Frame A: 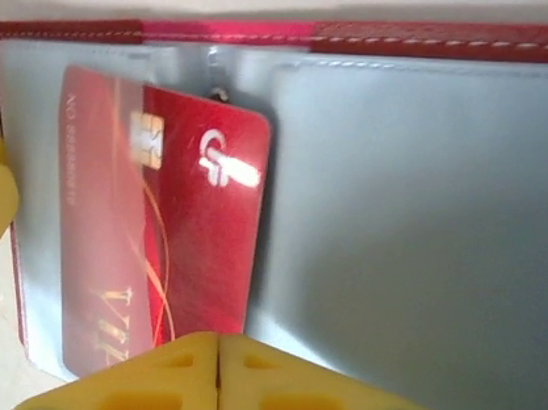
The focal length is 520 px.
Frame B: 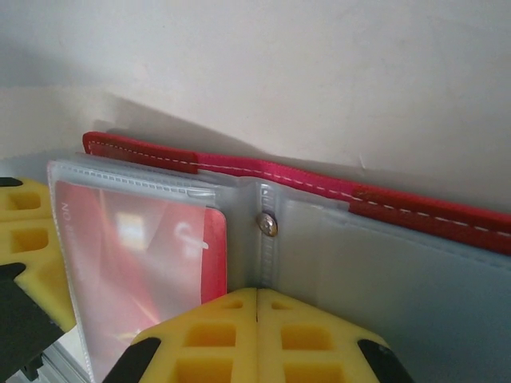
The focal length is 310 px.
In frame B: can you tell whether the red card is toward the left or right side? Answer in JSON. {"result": "left"}
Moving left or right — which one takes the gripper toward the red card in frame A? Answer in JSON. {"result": "left"}
